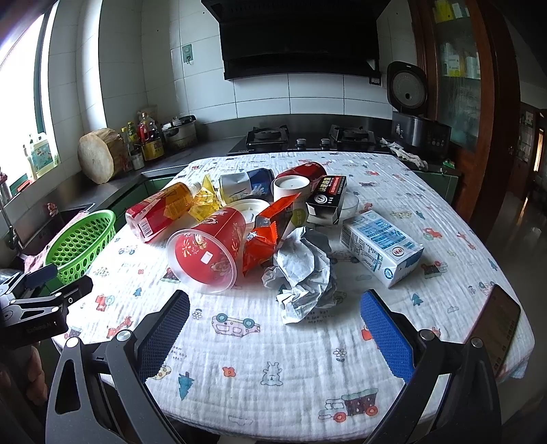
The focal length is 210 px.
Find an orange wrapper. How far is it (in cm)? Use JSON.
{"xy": [270, 224], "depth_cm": 21.3}
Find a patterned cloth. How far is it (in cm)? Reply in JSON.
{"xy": [310, 379], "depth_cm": 15.7}
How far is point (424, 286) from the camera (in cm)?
21.9
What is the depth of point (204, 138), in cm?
123.0
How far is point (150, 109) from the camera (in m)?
1.065
